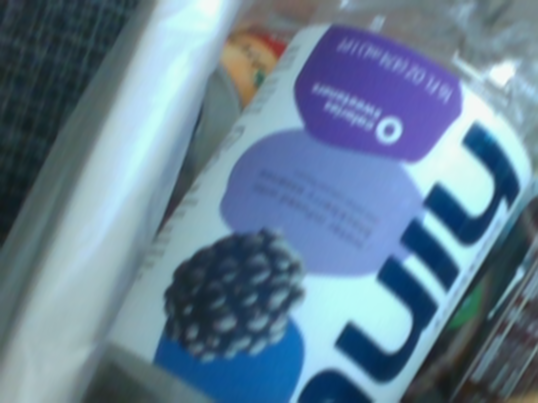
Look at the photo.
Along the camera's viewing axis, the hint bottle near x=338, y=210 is 24.4cm out.
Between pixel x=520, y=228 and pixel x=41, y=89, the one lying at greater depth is pixel x=41, y=89.
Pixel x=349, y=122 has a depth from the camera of 25.2cm.
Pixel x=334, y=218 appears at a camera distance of 24.4cm.
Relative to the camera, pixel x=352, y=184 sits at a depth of 24.7cm.
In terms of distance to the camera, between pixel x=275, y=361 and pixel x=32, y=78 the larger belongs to pixel x=32, y=78.
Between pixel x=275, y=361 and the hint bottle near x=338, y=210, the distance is 3.5cm.
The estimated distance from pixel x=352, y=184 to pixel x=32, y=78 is 34.0cm.
